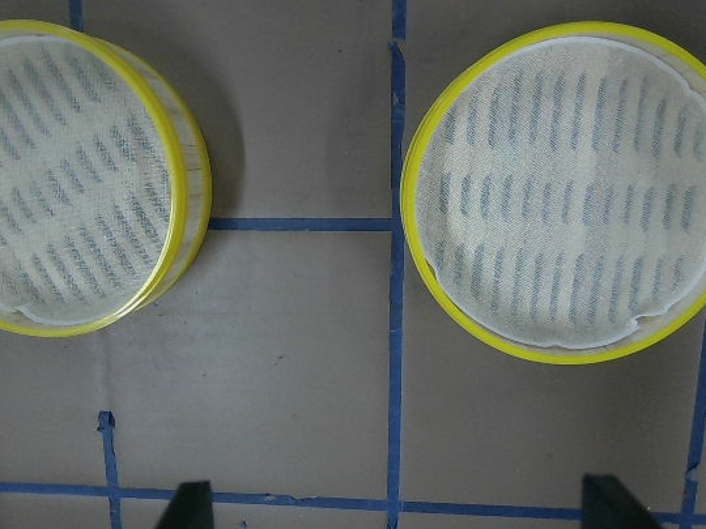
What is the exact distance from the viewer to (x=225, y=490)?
0.52m

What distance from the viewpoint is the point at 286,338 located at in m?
0.49

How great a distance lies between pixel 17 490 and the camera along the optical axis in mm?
538

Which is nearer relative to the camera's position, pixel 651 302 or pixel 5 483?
pixel 651 302

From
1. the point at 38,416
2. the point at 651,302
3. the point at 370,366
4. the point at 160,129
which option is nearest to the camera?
the point at 160,129

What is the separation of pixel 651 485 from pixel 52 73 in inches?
21.86

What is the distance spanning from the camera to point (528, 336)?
44.0cm

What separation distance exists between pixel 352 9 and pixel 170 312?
27.3 centimetres

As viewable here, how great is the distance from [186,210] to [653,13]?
351mm

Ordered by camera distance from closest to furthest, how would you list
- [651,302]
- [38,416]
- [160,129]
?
1. [160,129]
2. [651,302]
3. [38,416]

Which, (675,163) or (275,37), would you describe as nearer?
(675,163)

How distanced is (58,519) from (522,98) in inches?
20.75

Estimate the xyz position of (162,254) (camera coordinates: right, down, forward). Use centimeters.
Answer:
(-13.0, -0.7, 41.5)

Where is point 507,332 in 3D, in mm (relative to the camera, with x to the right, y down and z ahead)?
(111, 49, 437)

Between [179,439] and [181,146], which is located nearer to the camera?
[181,146]

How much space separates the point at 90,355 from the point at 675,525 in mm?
500

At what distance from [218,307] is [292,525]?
0.658ft

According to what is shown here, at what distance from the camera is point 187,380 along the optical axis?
1.653ft

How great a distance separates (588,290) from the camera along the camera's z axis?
1.442 feet

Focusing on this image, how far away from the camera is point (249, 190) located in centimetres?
46.9

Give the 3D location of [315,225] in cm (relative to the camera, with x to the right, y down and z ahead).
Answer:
(-2.9, -3.0, 47.0)

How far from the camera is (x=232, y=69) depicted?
0.45 m

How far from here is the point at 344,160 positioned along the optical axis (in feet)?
1.51
